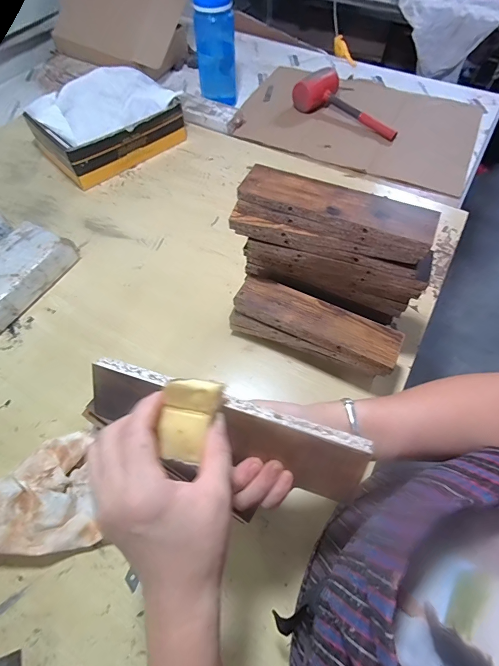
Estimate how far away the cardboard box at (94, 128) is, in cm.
83.8
